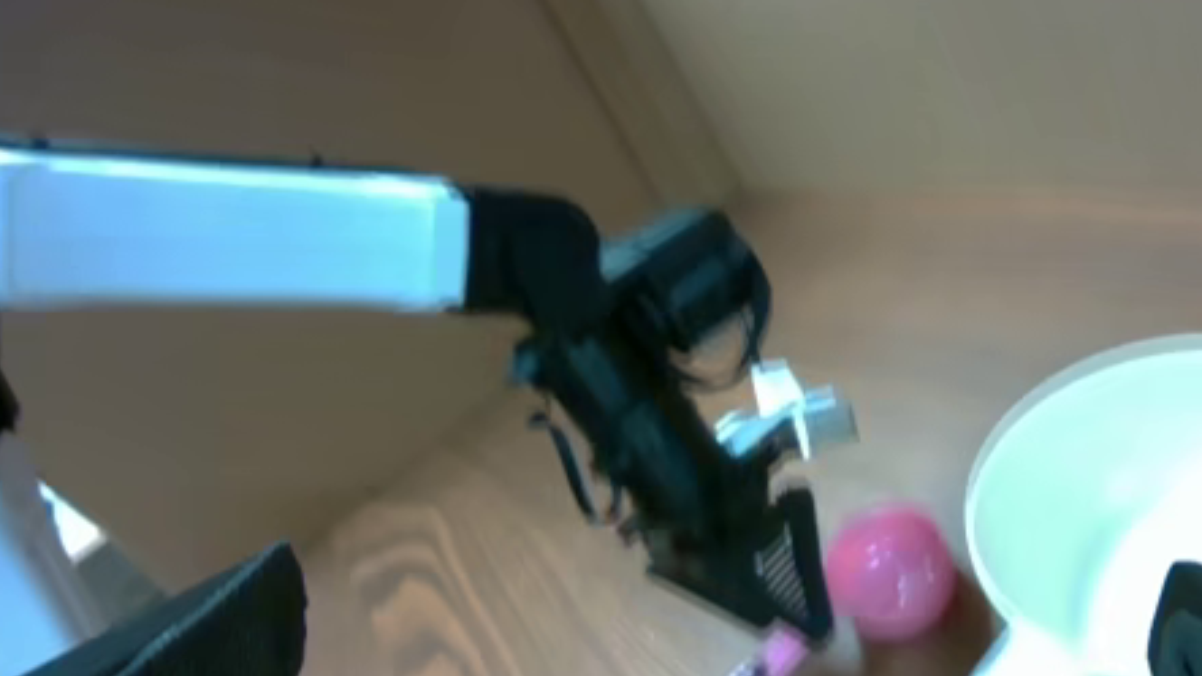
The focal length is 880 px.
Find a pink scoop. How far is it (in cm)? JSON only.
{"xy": [888, 560], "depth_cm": 46.8}
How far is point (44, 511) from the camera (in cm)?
34.6
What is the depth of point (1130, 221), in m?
0.686
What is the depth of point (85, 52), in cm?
80.0
